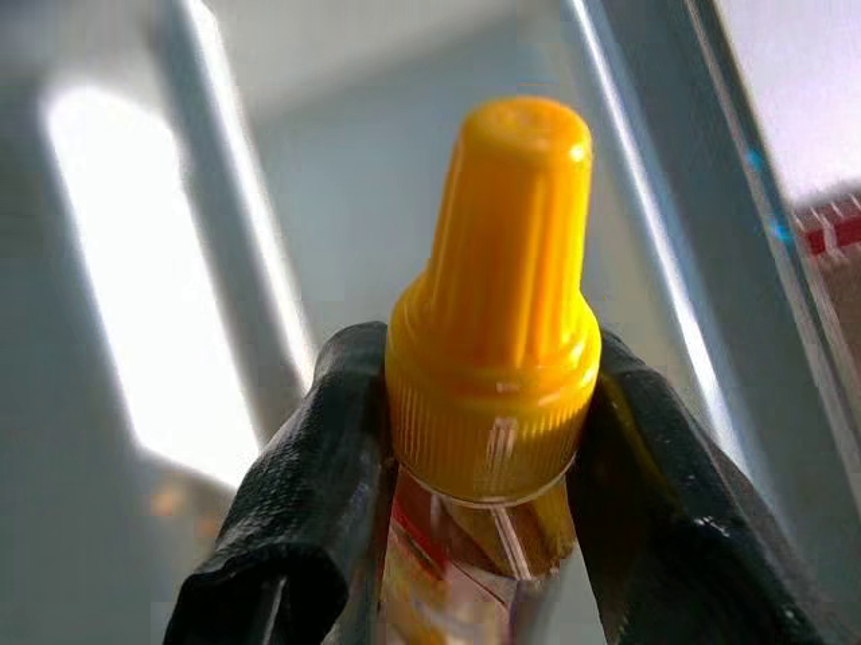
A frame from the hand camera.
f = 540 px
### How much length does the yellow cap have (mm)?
Somewhere around 51 millimetres.

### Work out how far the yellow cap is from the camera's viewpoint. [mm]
That's 61 millimetres.

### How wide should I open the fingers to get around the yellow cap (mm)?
Just about 23 millimetres.

